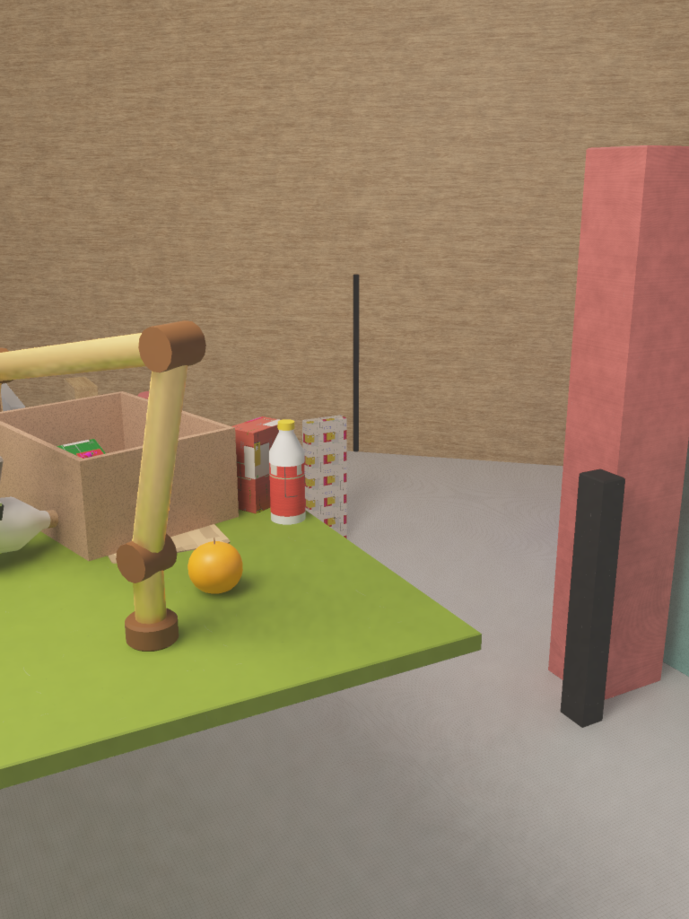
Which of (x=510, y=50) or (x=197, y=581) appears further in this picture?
(x=510, y=50)

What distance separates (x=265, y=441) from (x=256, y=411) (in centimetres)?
348.9

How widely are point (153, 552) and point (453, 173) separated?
12.344ft

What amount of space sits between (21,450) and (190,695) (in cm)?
69.2

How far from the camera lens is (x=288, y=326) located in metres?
4.937

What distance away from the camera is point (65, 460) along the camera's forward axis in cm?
145.6

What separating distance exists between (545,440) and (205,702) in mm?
3916

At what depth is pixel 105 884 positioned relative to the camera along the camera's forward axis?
6.372 feet

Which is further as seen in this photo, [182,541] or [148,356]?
[182,541]

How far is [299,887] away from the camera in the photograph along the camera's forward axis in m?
1.934

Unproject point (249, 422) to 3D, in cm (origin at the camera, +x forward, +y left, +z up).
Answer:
(170.6, 17.9, 7.0)

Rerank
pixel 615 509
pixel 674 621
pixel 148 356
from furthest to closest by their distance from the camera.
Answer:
pixel 674 621 > pixel 615 509 > pixel 148 356

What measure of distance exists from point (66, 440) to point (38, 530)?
381 mm

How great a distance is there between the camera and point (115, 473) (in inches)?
57.72

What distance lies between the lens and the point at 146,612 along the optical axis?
118.5 centimetres

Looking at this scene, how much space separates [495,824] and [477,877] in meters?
0.181

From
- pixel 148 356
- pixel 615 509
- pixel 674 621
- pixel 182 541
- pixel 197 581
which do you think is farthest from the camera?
pixel 674 621

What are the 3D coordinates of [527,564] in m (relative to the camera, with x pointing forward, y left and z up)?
(3.556, -0.720, -0.416)

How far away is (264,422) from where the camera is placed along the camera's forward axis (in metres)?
1.706

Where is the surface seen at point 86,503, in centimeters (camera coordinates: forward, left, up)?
(144.3, 41.3, -7.1)

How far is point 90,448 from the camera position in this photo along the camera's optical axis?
1.773m

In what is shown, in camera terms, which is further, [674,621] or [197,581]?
[674,621]

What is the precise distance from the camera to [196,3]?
14.977 feet
